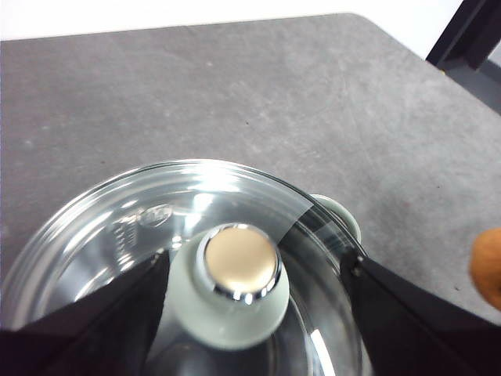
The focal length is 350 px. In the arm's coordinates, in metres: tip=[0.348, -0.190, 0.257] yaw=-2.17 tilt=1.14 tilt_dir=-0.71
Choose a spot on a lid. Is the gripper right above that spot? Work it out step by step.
Lid: at (256, 299)
Spot straight below the gripper: (224, 337)
Error right in the image ≈ 0.012 m
Error up in the image ≈ 0.011 m
Image right, in the arm's axes = (cos(yaw), sin(yaw)) = (cos(-2.17), sin(-2.17)) = (-0.564, -0.826)
Image up, in the arm's axes = (-sin(yaw), cos(yaw)) = (0.826, -0.564)
Move = error right * image right + error up * image up = 0.012 * (-0.564, -0.826) + 0.011 * (0.826, -0.564) = (0.002, -0.016) m
Goal = tip + move = (0.348, -0.190) + (0.002, -0.016) = (0.350, -0.206) m
Distance to move = sqrt(0.002^2 + (-0.016)^2) = 0.016 m
Lined up (within 0.02 m)? 0.016 < 0.02, so yes
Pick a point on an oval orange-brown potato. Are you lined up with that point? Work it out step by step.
Oval orange-brown potato: at (488, 260)
Spot straight below the gripper: (224, 337)
Error right in the image ≈ 0.167 m
Error up in the image ≈ 0.056 m
Image right, in the arm's axes = (cos(yaw), sin(yaw)) = (cos(-2.17), sin(-2.17)) = (-0.564, -0.826)
Image up, in the arm's axes = (-sin(yaw), cos(yaw)) = (0.826, -0.564)
Move = error right * image right + error up * image up = 0.167 * (-0.564, -0.826) + 0.056 * (0.826, -0.564) = (-0.048, -0.170) m
Goal = tip + move = (0.348, -0.190) + (-0.048, -0.170) = (0.300, -0.360) m
Distance to move = sqrt((-0.048)^2 + (-0.170)^2) = 0.177 m
Lined up (within 0.02 m)? 0.177 >= 0.02, so no
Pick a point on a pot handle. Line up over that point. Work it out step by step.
Pot handle: at (331, 204)
Spot straight below the gripper: (224, 337)
Error right in the image ≈ 0.097 m
Error up in the image ≈ 0.144 m
Image right, in the arm's axes = (cos(yaw), sin(yaw)) = (cos(-2.17), sin(-2.17)) = (-0.564, -0.826)
Image up, in the arm's axes = (-sin(yaw), cos(yaw)) = (0.826, -0.564)
Move = error right * image right + error up * image up = 0.097 * (-0.564, -0.826) + 0.144 * (0.826, -0.564) = (0.064, -0.161) m
Goal = tip + move = (0.348, -0.190) + (0.064, -0.161) = (0.412, -0.351) m
Distance to move = sqrt(0.064^2 + (-0.161)^2) = 0.173 m
Lined up to begin with (within 0.02 m)? 0.173 >= 0.02, so no
